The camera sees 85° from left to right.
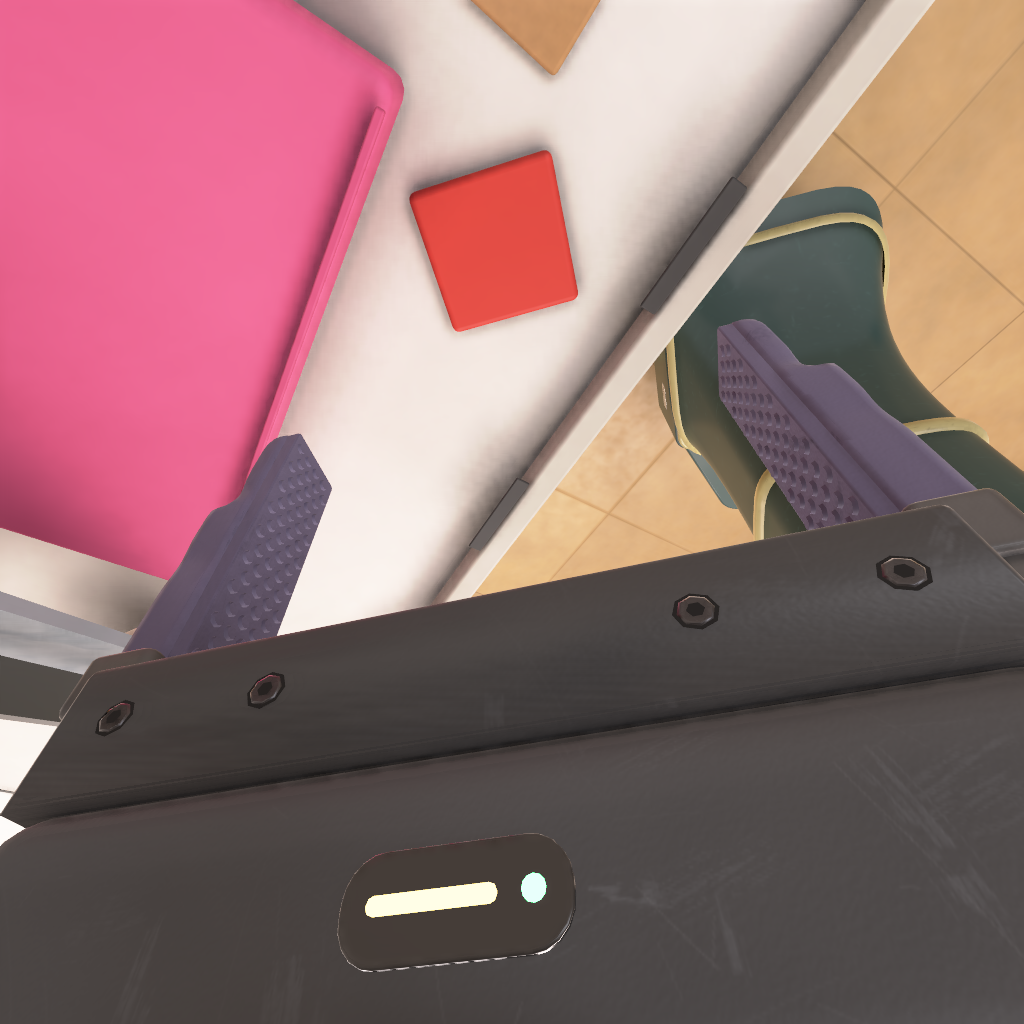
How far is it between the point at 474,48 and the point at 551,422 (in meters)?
0.198

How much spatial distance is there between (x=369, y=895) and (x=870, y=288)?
1.037m

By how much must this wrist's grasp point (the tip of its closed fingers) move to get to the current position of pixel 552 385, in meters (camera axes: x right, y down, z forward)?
(0.027, -0.055, 0.207)

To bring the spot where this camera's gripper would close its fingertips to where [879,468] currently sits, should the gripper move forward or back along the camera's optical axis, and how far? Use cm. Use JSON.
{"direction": "back", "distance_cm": 6.5}

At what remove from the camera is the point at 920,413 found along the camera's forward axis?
70.9cm

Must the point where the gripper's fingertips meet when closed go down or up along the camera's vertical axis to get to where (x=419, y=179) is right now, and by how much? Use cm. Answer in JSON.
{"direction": "up", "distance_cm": 14.3}

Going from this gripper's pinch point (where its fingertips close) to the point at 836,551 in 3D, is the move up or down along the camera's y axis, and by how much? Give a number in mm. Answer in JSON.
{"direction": "down", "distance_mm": 31}

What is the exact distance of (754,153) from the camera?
0.280 meters

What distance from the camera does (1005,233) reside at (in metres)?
1.103

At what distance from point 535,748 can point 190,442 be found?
331 mm

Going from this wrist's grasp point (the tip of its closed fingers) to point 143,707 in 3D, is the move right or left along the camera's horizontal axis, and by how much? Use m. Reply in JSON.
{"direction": "left", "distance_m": 0.045}

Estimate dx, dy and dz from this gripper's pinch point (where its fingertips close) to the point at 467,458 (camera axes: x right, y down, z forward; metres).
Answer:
(-0.030, -0.011, 0.240)

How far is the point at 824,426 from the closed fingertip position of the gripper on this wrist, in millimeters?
78

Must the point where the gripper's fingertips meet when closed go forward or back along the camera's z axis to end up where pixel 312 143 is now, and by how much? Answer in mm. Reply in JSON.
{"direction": "forward", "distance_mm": 80}

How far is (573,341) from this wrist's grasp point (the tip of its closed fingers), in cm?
20.7

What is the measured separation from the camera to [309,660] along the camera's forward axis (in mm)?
68

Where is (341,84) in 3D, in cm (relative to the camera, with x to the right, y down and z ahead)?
(-6.7, -16.8, 21.9)

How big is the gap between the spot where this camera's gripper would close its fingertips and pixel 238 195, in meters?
0.186

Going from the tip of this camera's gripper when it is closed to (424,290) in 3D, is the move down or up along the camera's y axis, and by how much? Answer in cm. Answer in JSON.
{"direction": "up", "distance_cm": 10.0}

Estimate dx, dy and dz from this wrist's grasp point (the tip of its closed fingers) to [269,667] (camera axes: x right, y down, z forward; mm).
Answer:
(-29, 46, -81)
